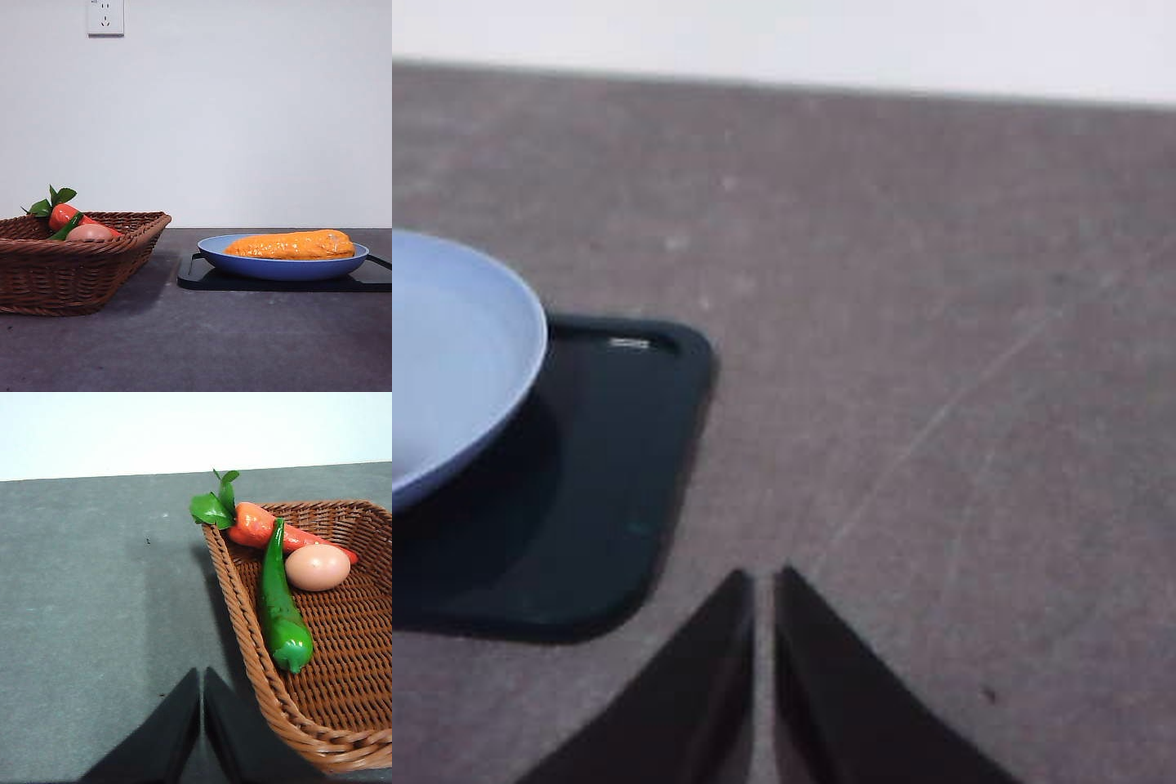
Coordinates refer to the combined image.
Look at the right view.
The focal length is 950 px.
Of the surface at (726, 534) and the surface at (1023, 382), the one with the larger depth is the surface at (1023, 382).
Relative to the camera, the surface at (1158, 72) sits at a depth of sixty-seven centimetres.
For the surface at (1088, 534) versus the surface at (532, 142), the deeper object is the surface at (532, 142).
Looking through the camera, the surface at (479, 496) is about thirty-one centimetres away.
The distance between the lens and the surface at (827, 57) is sixty-nine centimetres.
The 3D distance between the surface at (532, 142) and the surface at (726, 534) comes to thirty-seven centimetres.
